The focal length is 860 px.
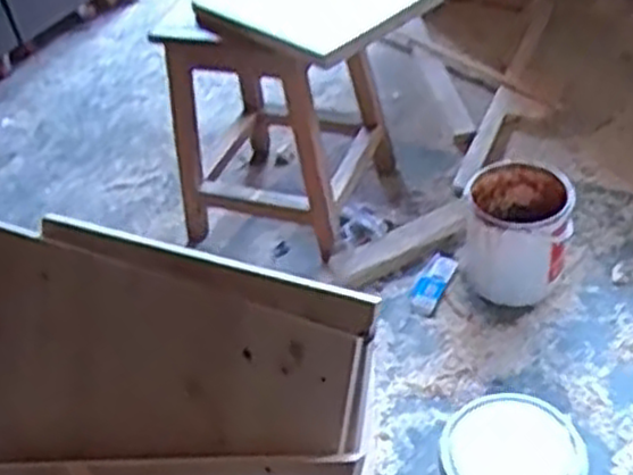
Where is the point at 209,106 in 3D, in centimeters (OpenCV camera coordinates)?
(-26.7, -32.8, 215.1)

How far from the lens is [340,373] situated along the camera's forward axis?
110.5 cm

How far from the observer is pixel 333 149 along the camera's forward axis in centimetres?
188.0

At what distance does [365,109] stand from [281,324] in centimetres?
70.4

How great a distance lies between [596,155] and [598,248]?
0.834 ft

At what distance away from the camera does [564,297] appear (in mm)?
1535

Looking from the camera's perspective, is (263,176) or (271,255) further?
(263,176)

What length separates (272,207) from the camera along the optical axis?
1719mm

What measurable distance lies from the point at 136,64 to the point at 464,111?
946mm

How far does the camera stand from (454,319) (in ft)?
5.087

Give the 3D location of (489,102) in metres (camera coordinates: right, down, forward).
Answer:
(0.395, -0.308, 1.944)

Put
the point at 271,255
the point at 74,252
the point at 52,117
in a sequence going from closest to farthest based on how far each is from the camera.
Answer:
1. the point at 74,252
2. the point at 271,255
3. the point at 52,117

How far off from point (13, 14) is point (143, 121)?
41.5 cm

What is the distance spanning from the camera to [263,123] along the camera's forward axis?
183.8 centimetres

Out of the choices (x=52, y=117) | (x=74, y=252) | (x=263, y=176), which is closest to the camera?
(x=74, y=252)

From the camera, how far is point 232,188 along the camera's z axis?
6.385 ft

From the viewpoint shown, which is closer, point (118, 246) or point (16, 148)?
point (118, 246)

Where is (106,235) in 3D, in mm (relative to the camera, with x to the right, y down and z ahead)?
(-358, -3, 1472)

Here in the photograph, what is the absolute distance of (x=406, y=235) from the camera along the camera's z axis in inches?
66.19

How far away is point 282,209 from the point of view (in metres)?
1.740

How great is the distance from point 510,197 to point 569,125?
1.296 ft

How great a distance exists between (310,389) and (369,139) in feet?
2.323

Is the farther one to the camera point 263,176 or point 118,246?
point 263,176
